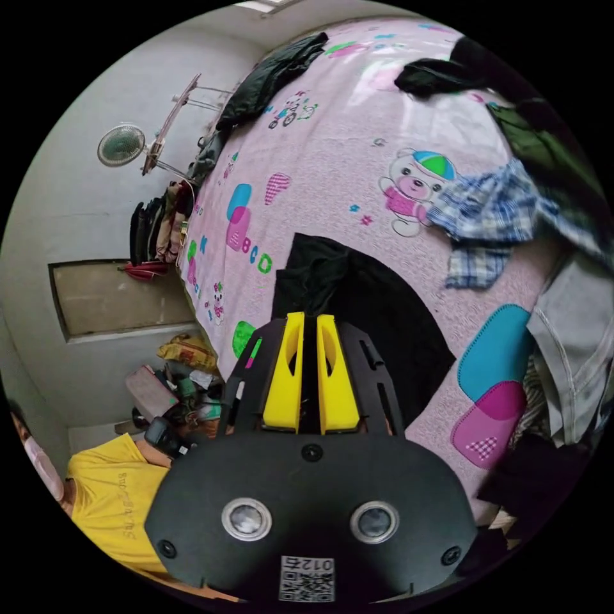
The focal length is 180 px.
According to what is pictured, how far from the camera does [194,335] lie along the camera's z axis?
2.346 meters

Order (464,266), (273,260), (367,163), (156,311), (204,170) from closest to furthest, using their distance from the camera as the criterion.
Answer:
1. (464,266)
2. (367,163)
3. (273,260)
4. (204,170)
5. (156,311)

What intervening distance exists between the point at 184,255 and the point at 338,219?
1144 millimetres

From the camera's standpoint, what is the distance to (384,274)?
0.783 feet

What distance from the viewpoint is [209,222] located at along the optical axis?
2.307 ft

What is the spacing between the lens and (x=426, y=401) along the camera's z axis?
0.698ft

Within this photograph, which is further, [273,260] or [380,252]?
[273,260]

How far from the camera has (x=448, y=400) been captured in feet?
0.645

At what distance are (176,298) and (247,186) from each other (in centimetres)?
214.1

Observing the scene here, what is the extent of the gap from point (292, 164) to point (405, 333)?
45.9 centimetres

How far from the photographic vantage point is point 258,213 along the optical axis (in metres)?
0.448

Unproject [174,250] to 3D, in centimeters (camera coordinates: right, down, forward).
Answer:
(-104.3, -49.1, 111.6)

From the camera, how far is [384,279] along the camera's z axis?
24.0 cm

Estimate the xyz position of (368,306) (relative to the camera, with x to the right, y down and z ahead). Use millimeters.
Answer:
(90, -12, 264)

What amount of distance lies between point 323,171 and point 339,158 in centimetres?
4.3

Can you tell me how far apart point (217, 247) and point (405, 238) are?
0.673 metres

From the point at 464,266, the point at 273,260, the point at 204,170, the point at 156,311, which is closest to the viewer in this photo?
the point at 464,266

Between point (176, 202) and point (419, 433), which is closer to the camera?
point (419, 433)

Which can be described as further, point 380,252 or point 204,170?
point 204,170

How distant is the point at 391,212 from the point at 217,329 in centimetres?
67.1

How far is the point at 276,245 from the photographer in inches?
15.62

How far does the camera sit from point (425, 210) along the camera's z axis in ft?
0.664

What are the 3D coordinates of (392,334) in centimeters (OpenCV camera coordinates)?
(12.1, 3.1, 24.3)
